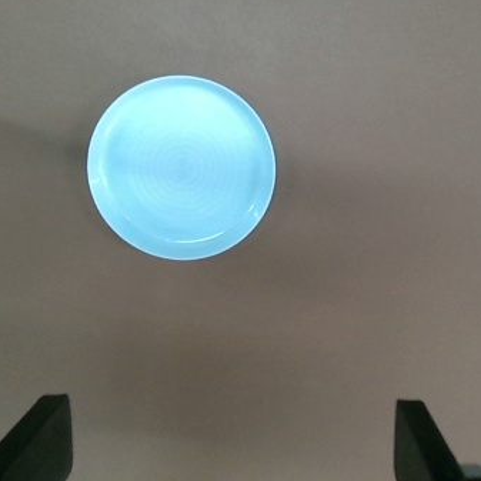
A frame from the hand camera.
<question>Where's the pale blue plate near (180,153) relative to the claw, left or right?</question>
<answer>My answer: left.</answer>
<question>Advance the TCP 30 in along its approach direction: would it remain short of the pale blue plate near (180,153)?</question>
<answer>No</answer>
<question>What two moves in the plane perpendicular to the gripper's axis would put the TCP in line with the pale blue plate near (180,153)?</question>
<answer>Shift 3.2 in left and 2.9 in up.</answer>
